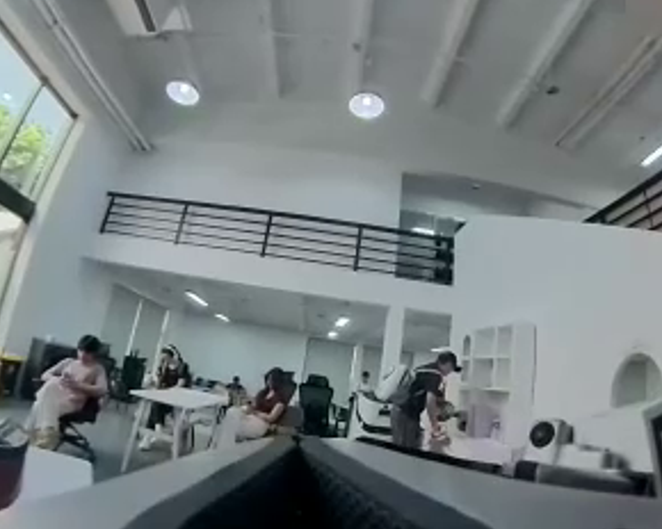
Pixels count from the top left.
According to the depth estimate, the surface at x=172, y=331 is 8.54 m from the camera.
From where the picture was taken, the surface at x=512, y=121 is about 6.19 m away.
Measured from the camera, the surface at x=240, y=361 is 8.52 m away.
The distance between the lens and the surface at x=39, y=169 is 4.16 m.
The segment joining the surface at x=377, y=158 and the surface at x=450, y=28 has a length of 2.49 m.
